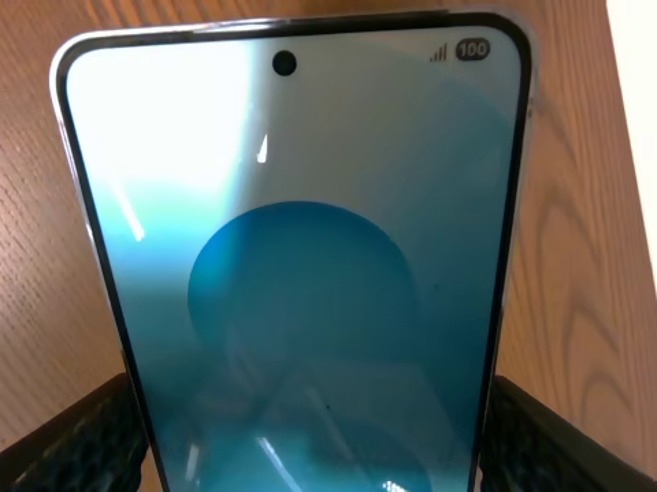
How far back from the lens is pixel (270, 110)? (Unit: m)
0.068 metres
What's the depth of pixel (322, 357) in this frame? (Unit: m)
0.084 metres
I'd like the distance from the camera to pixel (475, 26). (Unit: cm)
6.4 centimetres
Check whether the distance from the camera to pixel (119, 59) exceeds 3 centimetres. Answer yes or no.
yes
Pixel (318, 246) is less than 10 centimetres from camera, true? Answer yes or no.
yes
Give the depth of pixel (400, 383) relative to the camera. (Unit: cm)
8.6 centimetres
